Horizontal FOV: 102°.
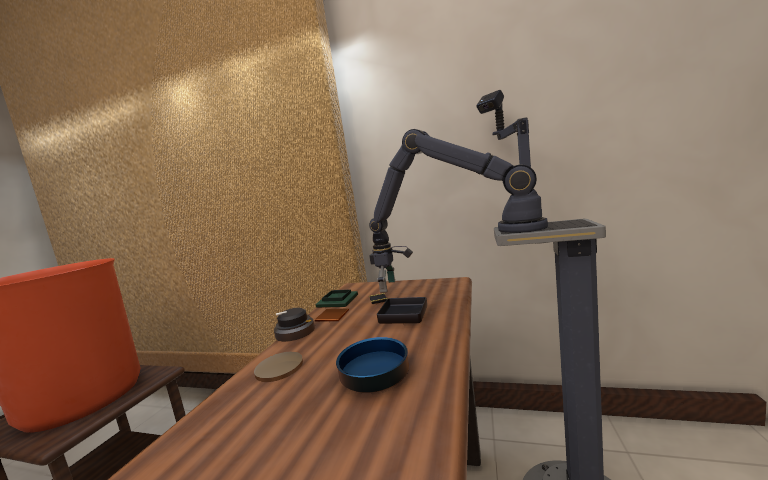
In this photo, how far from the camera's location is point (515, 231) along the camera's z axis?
33.51 inches

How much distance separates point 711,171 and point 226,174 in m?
2.09

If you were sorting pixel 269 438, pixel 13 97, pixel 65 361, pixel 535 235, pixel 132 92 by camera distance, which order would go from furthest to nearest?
pixel 13 97 > pixel 132 92 > pixel 65 361 > pixel 535 235 > pixel 269 438

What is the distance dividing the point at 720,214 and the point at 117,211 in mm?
2960

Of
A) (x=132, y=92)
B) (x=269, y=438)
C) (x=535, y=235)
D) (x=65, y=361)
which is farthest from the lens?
(x=132, y=92)

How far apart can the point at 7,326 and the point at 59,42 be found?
1.63 meters

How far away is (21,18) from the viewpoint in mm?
1755

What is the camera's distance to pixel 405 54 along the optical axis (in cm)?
140.9

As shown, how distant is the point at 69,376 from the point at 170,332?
810 millimetres

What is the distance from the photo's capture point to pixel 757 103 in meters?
1.11

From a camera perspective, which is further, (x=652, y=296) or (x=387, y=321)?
(x=652, y=296)

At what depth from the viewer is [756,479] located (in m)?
1.07

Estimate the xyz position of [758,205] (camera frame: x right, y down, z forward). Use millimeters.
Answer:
(1412, -130, 1169)

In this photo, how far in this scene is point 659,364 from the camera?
53.79 inches

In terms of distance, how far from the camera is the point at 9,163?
208.8 cm

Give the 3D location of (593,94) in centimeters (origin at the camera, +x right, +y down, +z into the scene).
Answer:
(84.1, -58.4, 124.4)

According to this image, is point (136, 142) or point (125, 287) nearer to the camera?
point (136, 142)

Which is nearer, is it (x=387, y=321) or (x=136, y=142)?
(x=387, y=321)

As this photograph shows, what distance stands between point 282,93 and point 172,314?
4.803 ft

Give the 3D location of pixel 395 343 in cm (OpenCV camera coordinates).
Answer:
(2.6, 23.6, 70.7)

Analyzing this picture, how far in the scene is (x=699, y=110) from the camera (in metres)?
1.16

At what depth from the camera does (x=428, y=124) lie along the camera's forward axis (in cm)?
144.0

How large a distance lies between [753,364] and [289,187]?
83.57 inches
